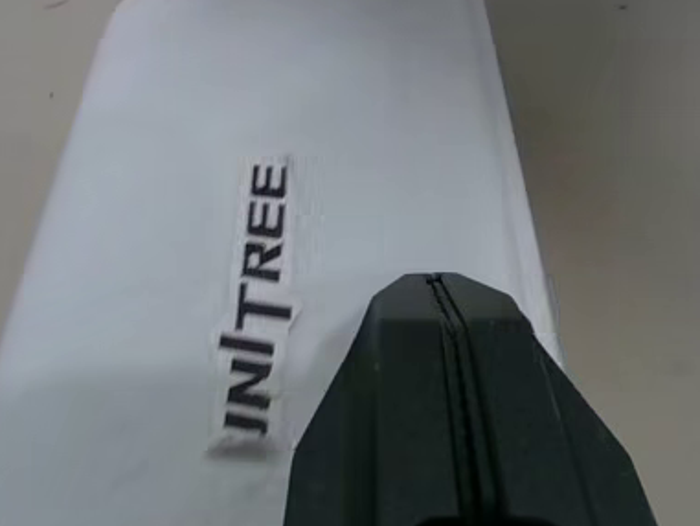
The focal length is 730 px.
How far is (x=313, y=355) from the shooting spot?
0.102m

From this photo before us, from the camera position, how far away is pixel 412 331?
0.242 feet

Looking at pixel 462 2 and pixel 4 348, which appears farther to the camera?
pixel 462 2

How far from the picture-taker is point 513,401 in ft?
0.215

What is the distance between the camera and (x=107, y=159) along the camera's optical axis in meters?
0.132

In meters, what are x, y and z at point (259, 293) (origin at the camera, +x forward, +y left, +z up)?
(0.109, 0.013, -0.004)

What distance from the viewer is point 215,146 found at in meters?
0.127

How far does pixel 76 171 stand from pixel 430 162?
6.4 cm

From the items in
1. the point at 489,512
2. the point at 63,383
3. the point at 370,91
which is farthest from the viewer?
the point at 370,91

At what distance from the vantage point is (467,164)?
118 mm

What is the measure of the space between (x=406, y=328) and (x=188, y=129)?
7.4 cm

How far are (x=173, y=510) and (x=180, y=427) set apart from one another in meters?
0.011

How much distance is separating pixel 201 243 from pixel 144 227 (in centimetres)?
1.1

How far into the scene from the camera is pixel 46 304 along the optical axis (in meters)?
0.116

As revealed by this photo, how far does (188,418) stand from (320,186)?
4.2 cm

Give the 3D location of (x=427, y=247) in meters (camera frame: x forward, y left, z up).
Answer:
(0.109, -0.012, 0.002)

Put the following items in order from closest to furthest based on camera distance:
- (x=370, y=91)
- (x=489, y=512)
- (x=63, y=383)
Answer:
(x=489, y=512) < (x=63, y=383) < (x=370, y=91)

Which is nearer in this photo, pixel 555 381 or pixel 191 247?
pixel 555 381

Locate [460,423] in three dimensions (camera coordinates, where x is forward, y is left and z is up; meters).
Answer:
(0.064, -0.010, -0.014)

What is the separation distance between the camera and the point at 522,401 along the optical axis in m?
0.066

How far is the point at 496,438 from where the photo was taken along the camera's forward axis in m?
0.063

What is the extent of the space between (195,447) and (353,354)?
0.100 feet
